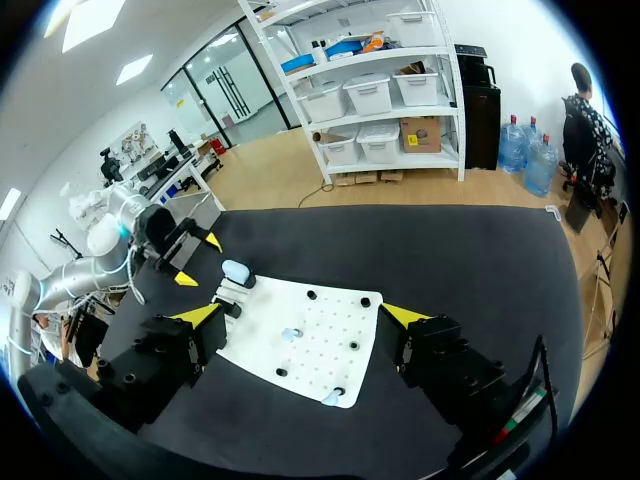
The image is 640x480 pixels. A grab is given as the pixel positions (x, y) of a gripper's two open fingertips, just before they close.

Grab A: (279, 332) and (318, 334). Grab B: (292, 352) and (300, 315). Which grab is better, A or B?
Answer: B

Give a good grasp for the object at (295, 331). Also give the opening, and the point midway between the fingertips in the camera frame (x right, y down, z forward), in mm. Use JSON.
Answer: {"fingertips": [[291, 352], [299, 315]], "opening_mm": 55, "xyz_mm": [-16, 138, 268]}

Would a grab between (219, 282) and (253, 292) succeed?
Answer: No

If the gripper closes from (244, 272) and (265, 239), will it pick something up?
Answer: No

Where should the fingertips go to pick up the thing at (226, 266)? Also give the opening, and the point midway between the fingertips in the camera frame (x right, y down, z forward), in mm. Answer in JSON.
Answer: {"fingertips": [[234, 289], [248, 266]], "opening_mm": 49, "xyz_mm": [-114, 76, 348]}

